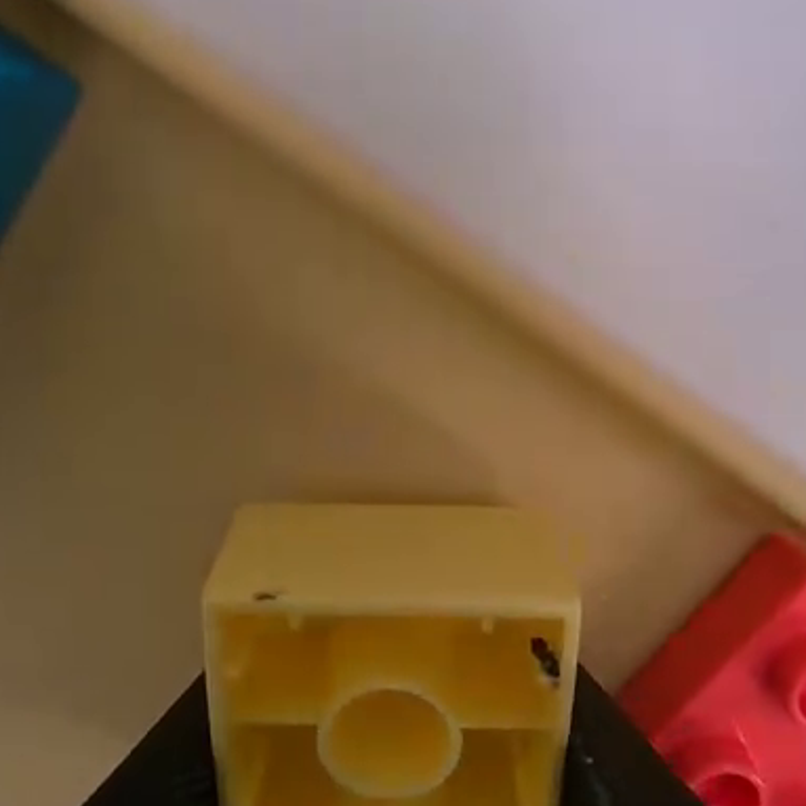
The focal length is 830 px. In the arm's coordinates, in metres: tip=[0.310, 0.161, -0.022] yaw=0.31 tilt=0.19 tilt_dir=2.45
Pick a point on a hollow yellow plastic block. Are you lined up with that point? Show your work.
Hollow yellow plastic block: pixel (392, 562)
Going straight down, the gripper lands at: (388, 703)
Offset right in the picture ≈ 0.002 m
Offset up in the picture ≈ 0.023 m
Picture right, in the arm's axes = (cos(yaw), sin(yaw)) = (cos(0.31), sin(0.31)) = (0.952, 0.305)
Picture up, in the arm's axes = (-sin(yaw), cos(yaw)) = (-0.305, 0.952)
Move = offset right * picture right + offset up * picture up = 0.002 * (0.952, 0.305) + 0.023 * (-0.305, 0.952) = (-0.005, 0.023) m
New position = tip + move = (0.310, 0.161) + (-0.005, 0.023) = (0.305, 0.184) m
Distance to move = sqrt((-0.005)^2 + 0.023^2) = 0.024 m
Lined up (within 0.02 m)? 0.024 >= 0.02, so no
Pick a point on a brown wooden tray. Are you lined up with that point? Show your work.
Brown wooden tray: pixel (222, 358)
Going straight down, the gripper lands at: (388, 703)
Offset right in the picture ≈ -0.018 m
Offset up in the picture ≈ 0.039 m
Picture right, in the arm's axes = (cos(yaw), sin(yaw)) = (cos(0.31), sin(0.31)) = (0.952, 0.305)
Picture up, in the arm's axes = (-sin(yaw), cos(yaw)) = (-0.305, 0.952)
Move = offset right * picture right + offset up * picture up = -0.018 * (0.952, 0.305) + 0.039 * (-0.305, 0.952) = (-0.029, 0.032) m
New position = tip + move = (0.310, 0.161) + (-0.029, 0.032) = (0.281, 0.193) m
Distance to move = sqrt((-0.029)^2 + 0.032^2) = 0.043 m
Lined up (within 0.02 m)? 0.043 >= 0.02, so no
